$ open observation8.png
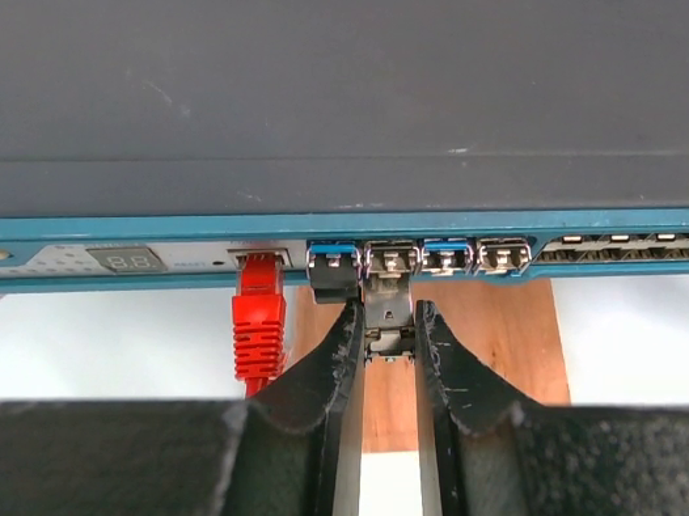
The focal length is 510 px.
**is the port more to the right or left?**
right

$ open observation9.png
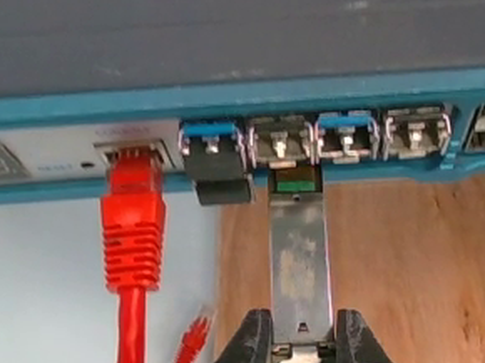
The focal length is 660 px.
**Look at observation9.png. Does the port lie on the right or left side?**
right

